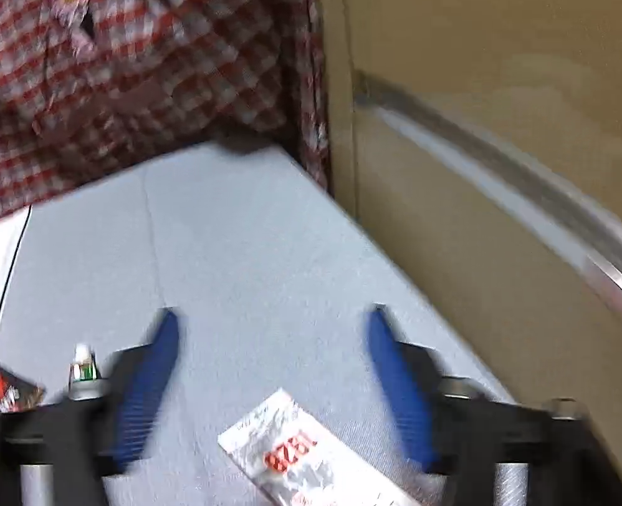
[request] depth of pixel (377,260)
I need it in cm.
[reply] 33.4 cm
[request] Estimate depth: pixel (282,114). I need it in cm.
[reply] 49.6 cm
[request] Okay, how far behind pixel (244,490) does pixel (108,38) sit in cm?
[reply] 22.6 cm
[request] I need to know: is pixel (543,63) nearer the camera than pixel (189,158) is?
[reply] yes
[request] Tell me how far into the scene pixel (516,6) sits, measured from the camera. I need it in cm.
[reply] 13.8 cm
